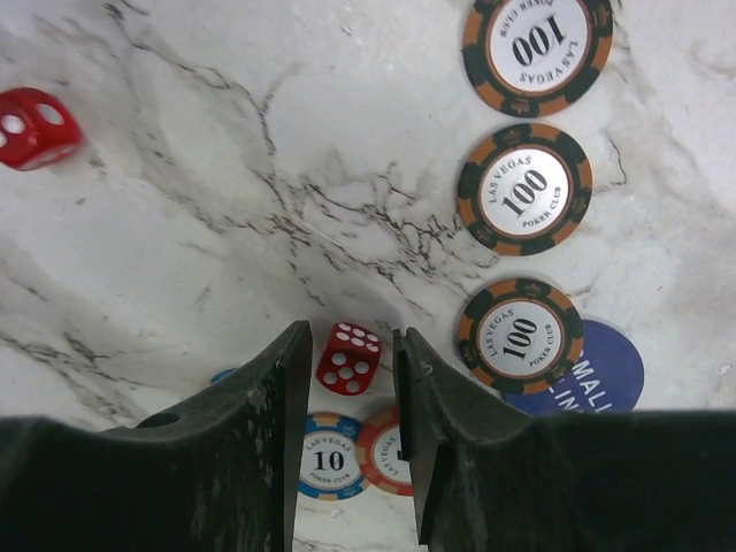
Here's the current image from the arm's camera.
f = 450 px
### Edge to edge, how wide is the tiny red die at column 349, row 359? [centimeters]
Around 1.8cm.

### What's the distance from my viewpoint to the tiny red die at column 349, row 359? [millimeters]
Around 147mm.

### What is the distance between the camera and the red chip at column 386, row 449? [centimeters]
Around 16.7cm.

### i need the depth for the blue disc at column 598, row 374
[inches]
Around 6.1in.

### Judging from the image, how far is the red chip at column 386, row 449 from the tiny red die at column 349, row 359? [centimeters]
Around 4.4cm.

